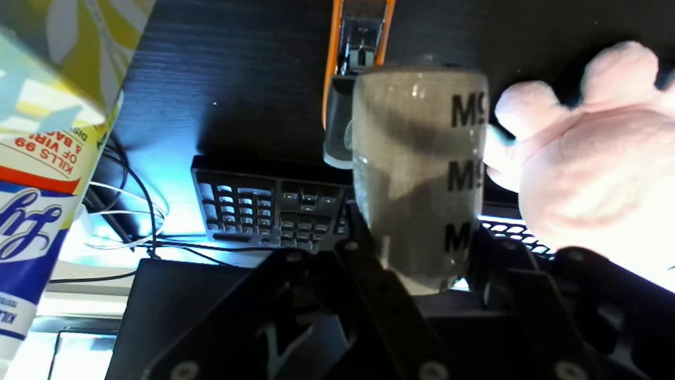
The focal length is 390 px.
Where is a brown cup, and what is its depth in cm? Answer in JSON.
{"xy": [416, 158], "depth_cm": 13.0}
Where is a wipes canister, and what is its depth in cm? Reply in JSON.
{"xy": [31, 227], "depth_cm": 21.1}
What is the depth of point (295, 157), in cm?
37.6
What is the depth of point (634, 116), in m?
0.246
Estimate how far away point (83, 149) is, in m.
0.247
